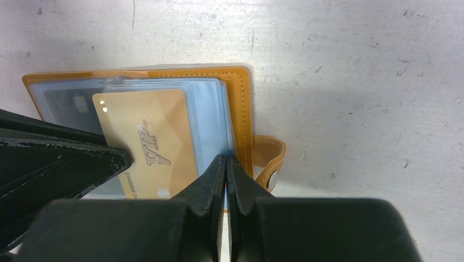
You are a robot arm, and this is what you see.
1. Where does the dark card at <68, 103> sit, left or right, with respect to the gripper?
left
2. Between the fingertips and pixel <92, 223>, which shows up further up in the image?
the fingertips
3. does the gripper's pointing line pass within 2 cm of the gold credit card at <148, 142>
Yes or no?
no
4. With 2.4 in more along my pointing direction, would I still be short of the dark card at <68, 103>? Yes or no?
no
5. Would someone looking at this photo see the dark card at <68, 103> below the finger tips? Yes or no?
no
